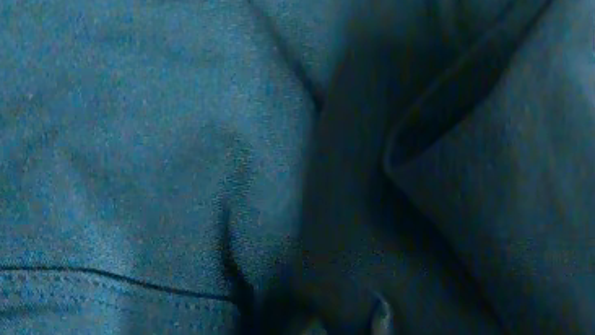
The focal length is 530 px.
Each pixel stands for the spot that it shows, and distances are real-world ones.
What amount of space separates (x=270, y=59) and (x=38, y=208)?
0.185 feet

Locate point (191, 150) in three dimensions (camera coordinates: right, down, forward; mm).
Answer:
(-22, -4, 115)

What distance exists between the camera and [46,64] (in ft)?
0.352

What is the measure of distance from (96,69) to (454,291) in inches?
3.83

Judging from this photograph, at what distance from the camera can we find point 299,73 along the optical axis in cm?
12.3

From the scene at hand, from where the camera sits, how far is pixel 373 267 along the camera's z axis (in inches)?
4.84

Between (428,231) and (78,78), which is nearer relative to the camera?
(78,78)

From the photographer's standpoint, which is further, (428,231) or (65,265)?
(428,231)

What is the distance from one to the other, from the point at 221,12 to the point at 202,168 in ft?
0.115

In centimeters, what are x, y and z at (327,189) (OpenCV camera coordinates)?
(0.7, 0.5, 12.2)

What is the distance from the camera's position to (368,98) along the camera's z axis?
12.5cm

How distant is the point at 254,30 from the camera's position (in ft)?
0.395

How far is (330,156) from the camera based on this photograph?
0.404ft

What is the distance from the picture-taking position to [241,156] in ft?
0.385

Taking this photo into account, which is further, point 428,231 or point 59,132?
point 428,231

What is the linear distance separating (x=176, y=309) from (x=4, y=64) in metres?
0.058

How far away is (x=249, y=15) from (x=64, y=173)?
0.051 metres

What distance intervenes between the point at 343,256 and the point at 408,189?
0.023m

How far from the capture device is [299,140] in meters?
0.122

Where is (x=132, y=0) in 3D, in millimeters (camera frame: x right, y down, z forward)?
(-34, -35, 113)

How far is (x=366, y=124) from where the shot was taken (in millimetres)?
125
